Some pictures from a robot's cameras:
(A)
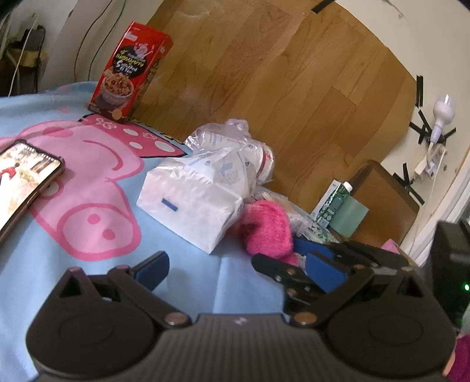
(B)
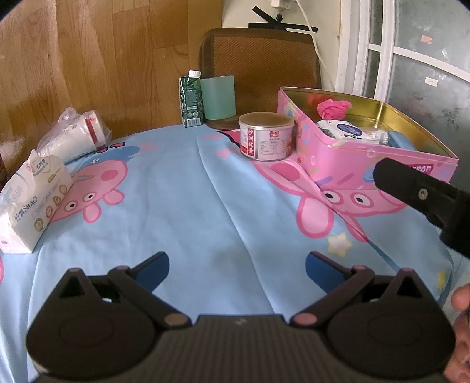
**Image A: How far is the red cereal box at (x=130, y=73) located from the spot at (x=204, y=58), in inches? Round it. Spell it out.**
Eight inches.

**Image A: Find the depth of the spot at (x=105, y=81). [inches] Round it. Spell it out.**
Eleven inches.

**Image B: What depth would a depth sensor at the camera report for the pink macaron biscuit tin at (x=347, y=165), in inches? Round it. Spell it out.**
Nine inches.

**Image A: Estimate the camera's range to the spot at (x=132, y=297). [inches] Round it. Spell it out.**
Three inches.

